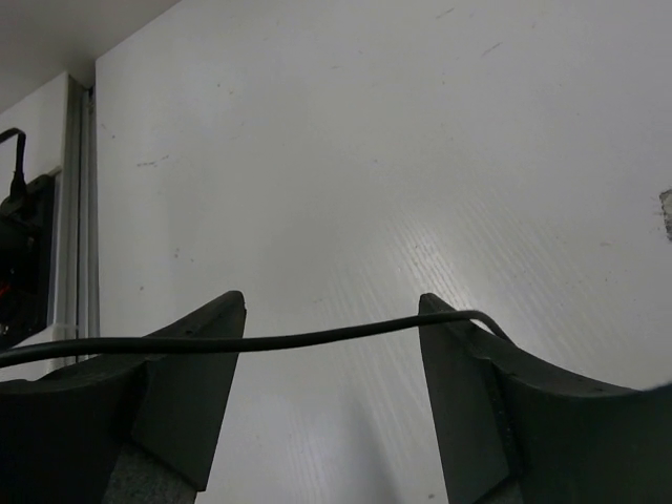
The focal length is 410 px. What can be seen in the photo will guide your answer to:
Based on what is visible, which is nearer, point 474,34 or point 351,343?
point 351,343

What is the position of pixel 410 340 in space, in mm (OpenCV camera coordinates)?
(37, 53, 238)

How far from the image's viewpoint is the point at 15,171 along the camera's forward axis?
0.439 m

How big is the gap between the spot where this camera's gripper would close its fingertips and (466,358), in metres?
0.067

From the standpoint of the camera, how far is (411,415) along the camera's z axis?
0.724 ft

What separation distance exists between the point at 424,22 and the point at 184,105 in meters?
0.253

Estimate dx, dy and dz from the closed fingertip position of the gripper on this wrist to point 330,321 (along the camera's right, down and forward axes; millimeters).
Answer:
(-4, 27, 113)

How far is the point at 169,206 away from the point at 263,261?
0.418ft

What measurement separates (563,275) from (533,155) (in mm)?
82

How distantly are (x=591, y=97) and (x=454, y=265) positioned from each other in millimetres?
142

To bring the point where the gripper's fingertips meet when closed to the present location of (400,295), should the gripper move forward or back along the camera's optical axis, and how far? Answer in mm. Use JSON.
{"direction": "forward", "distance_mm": 103}

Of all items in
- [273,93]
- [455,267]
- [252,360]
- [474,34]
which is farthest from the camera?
[273,93]

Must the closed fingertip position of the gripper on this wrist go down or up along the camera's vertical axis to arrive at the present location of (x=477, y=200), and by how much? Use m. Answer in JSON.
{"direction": "up", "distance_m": 0.050}

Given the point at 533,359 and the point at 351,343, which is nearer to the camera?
the point at 533,359

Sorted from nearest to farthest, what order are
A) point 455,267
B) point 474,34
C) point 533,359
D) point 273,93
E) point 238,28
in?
point 533,359 < point 455,267 < point 474,34 < point 273,93 < point 238,28

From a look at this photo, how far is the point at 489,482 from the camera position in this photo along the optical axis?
77mm

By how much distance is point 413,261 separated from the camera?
258mm

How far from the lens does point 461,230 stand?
25.5 centimetres

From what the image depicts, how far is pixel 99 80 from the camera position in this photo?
1.727ft

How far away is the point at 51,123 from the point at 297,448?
515 millimetres

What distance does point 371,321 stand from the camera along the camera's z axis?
9.93 inches

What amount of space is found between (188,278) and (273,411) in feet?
0.432

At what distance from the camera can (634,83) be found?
0.834ft

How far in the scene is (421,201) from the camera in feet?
0.901

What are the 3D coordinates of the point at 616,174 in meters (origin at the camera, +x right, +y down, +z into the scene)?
(0.156, -0.043, 0.234)

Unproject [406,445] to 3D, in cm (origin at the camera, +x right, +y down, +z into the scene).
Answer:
(3.2, 10.3, 21.5)

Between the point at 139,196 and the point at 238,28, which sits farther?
the point at 238,28
